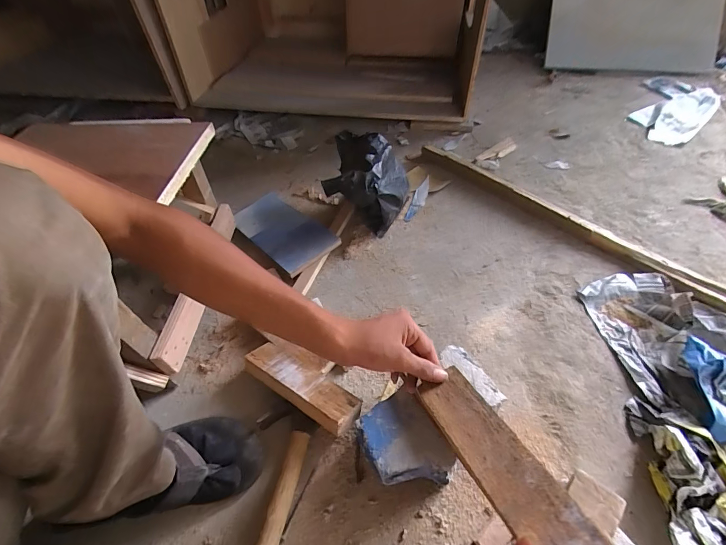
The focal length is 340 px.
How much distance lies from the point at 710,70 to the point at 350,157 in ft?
5.458

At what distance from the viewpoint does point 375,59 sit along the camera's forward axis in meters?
1.289

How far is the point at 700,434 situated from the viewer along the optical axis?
18.27 inches

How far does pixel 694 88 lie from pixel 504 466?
1.706 metres

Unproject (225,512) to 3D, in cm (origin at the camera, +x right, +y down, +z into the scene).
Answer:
(-18.6, 32.4, 46.0)

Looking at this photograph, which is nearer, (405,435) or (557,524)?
(557,524)

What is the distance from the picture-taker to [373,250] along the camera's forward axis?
76.5 cm

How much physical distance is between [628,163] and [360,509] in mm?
1127

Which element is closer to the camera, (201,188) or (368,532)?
(368,532)

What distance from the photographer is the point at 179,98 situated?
1101 millimetres

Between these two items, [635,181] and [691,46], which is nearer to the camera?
[635,181]

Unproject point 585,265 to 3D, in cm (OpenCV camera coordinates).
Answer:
(47.0, -1.5, 72.1)

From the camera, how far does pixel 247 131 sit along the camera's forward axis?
3.693 ft

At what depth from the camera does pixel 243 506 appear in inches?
18.35

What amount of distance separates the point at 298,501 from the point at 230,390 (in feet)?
0.661

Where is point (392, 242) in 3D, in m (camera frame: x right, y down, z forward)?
(0.068, -0.069, 0.783)

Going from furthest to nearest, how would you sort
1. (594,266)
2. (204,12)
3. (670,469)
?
(204,12) → (594,266) → (670,469)

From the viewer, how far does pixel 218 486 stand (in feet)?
1.465

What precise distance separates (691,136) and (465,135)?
27.82 inches

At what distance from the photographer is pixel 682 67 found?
1.381 meters

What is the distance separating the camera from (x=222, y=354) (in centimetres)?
60.5

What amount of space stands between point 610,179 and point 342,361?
3.158ft

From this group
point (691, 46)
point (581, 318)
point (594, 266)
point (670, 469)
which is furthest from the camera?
point (691, 46)
